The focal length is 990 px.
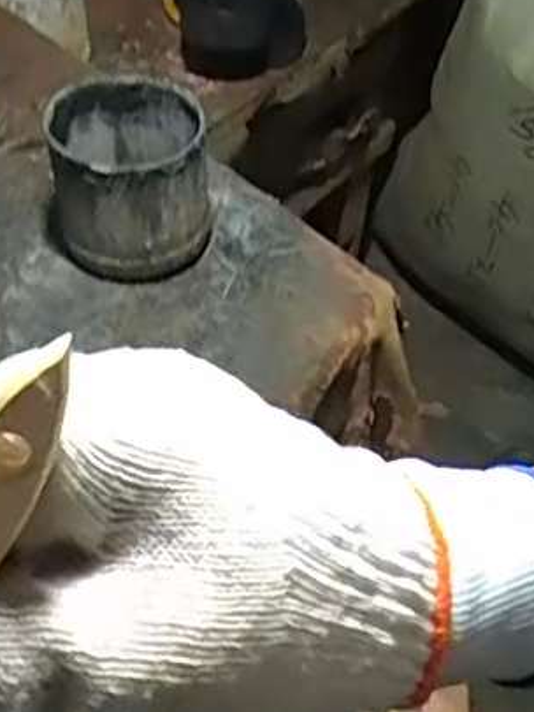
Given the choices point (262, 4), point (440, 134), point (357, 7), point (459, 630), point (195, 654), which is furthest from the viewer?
point (440, 134)

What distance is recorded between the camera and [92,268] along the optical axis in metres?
0.595

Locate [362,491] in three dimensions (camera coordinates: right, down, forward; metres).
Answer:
(0.023, 0.032, 0.235)

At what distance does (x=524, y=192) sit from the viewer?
1.023 meters

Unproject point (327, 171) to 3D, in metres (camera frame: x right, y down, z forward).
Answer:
(0.067, -0.203, 1.076)

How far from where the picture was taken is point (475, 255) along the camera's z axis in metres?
1.135

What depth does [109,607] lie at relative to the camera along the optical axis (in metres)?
0.199

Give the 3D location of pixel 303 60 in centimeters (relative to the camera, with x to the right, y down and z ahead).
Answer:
(3.1, -26.2, 85.7)

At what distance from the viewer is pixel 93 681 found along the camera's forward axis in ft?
0.640

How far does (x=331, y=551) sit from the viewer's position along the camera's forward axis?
0.699 ft

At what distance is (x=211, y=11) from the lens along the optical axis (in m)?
0.774

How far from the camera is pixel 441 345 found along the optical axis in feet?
4.385

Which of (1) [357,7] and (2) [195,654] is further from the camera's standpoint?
(1) [357,7]

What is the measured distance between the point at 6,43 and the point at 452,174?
55.3cm

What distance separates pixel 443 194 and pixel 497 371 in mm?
277

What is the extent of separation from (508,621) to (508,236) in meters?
0.877

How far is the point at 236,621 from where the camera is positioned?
0.199m

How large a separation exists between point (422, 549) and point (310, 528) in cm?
3.4

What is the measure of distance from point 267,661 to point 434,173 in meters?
1.005

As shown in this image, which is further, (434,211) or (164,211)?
(434,211)

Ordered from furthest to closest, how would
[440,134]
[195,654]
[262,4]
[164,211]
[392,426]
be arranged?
1. [440,134]
2. [262,4]
3. [392,426]
4. [164,211]
5. [195,654]

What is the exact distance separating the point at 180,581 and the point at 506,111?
0.885 metres

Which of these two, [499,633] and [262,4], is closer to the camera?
[499,633]
